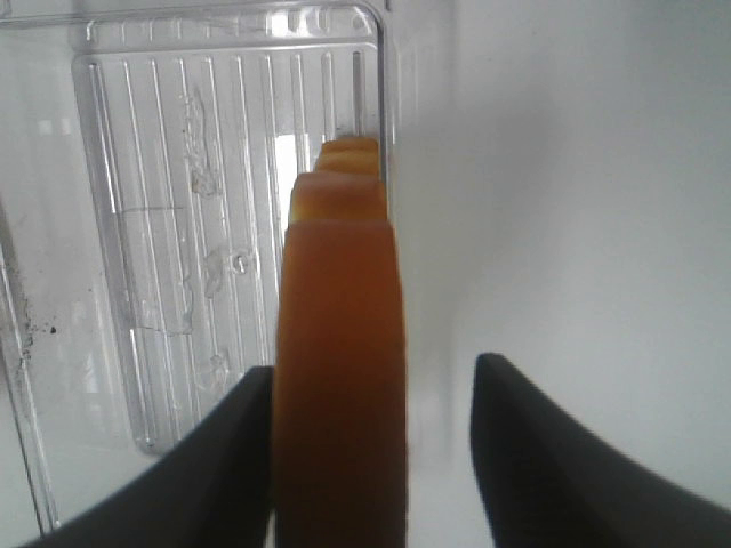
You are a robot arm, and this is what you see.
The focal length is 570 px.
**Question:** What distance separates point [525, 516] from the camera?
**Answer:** Approx. 3.5 inches

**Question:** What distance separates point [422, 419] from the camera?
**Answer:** Approx. 9.0 inches

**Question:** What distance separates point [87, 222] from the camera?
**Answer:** Approx. 9.2 inches

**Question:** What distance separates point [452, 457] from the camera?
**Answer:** Approx. 9.0 inches

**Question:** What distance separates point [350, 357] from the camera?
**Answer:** Approx. 3.3 inches

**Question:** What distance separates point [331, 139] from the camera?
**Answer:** Approx. 8.1 inches

